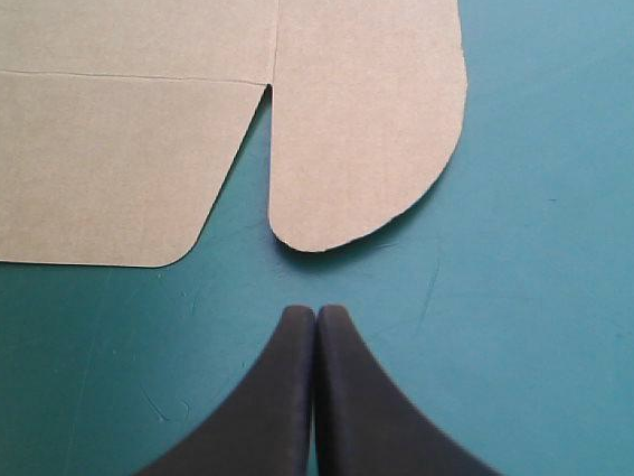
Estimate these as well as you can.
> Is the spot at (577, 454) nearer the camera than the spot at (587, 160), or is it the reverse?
spot at (577, 454)
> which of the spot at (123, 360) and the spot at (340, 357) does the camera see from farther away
spot at (123, 360)
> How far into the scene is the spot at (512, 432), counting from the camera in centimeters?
21.2
